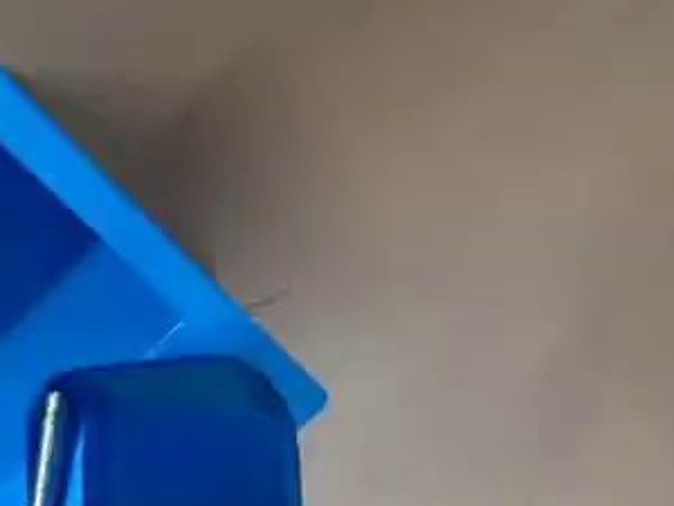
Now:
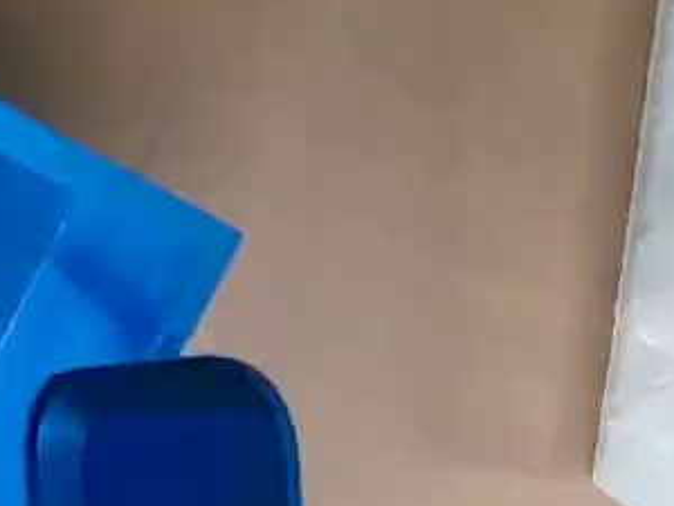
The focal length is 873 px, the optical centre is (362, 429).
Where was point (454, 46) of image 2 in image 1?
[620, 281]
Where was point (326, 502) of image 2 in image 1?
out of view
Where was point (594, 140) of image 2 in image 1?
out of view
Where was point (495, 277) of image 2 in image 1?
out of view
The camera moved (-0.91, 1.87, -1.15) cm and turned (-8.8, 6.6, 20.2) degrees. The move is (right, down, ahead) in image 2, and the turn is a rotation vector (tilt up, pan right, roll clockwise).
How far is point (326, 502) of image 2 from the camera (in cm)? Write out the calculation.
Same point in image 1: out of view, so can't triangulate
Depth by eye ~ 41.1 cm
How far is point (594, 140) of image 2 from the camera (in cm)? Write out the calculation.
Same point in image 1: out of view, so can't triangulate
Depth by eye ~ 40.1 cm
